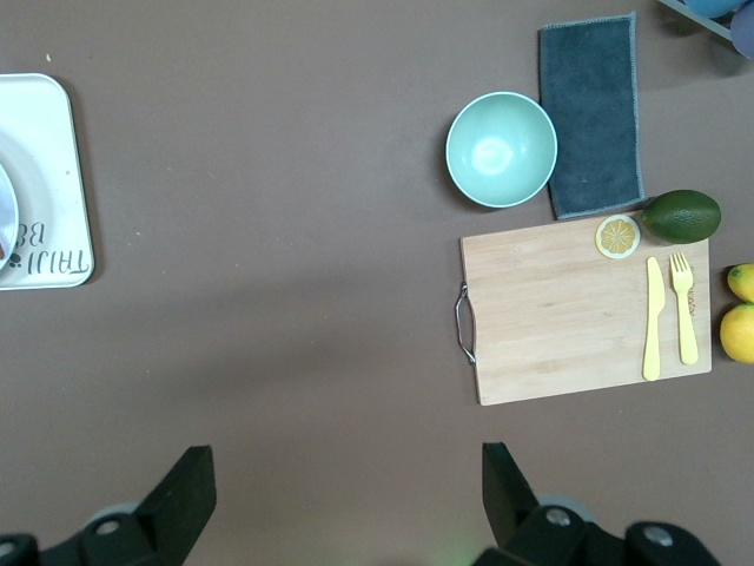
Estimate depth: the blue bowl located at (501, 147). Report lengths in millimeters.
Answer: 580 millimeters
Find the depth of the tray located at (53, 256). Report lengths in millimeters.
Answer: 594 millimeters
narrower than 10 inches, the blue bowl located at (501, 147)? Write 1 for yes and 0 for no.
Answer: 1
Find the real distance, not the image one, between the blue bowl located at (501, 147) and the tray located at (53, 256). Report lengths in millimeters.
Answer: 600 millimeters
